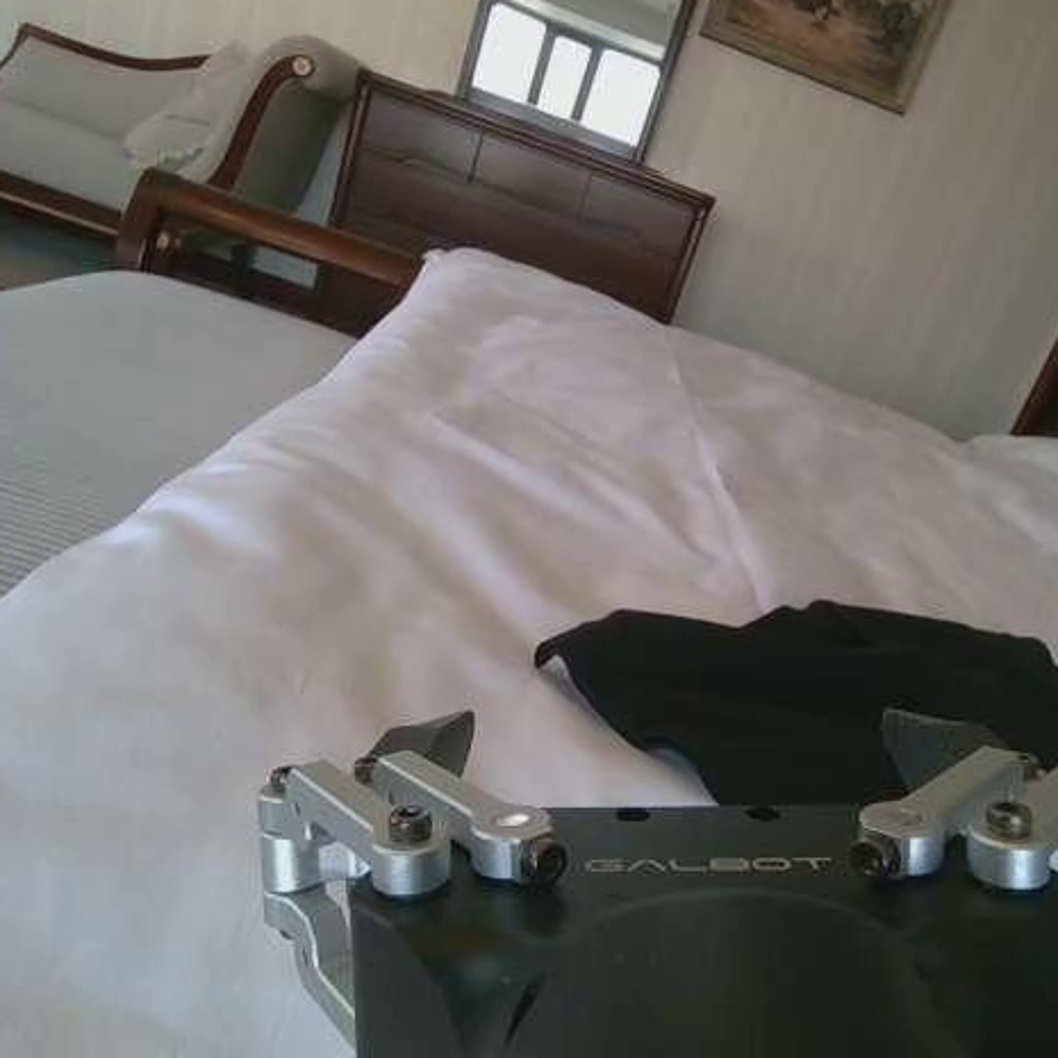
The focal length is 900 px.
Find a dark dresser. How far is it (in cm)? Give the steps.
Location: (437, 171)
Opposite edges: (346, 149), (693, 252)
Size in the image = √((693 − 346)² + (252 − 149)²) = 362 px
Actual size ≈ 111.7 cm
Distance = focal length × actual size ÷ size in the image = 900 × 111.7 ÷ 362 = 277.7 cm
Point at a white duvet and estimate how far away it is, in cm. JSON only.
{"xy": [529, 460], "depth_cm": 57.2}
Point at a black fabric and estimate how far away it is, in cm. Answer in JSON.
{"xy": [772, 704], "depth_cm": 35.3}
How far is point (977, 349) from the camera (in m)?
3.555
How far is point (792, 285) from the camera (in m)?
3.426
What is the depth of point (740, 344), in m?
3.492
